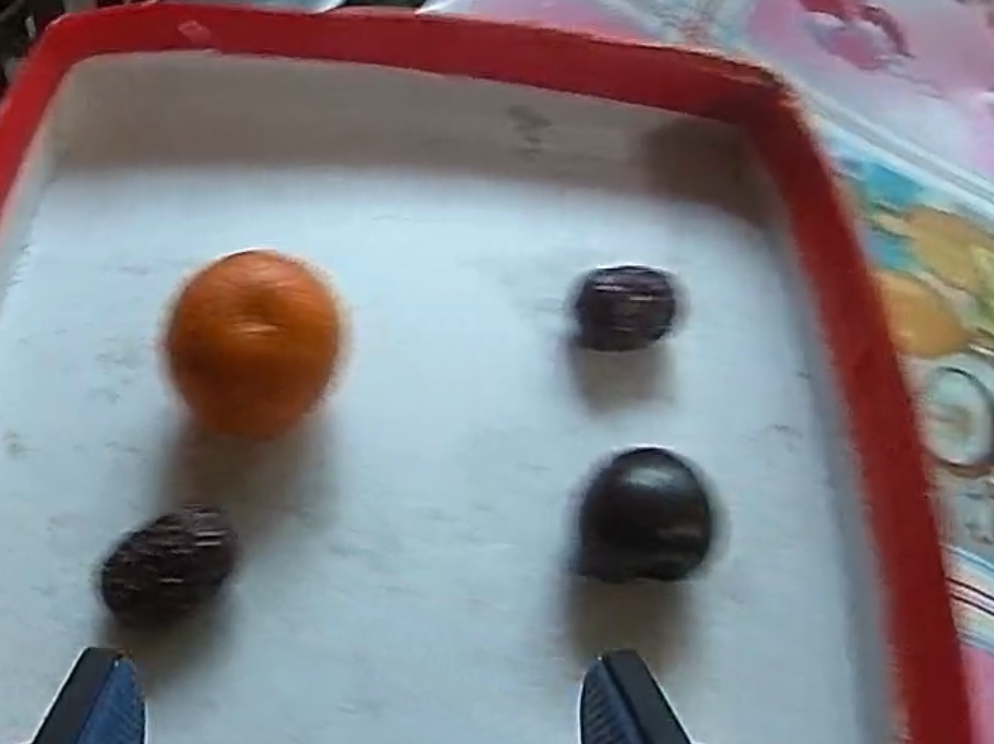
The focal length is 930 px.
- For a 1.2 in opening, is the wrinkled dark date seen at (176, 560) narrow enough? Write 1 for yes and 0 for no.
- 1
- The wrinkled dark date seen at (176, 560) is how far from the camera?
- 6.3 in.
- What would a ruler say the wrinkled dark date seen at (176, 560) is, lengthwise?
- 1.1 in.
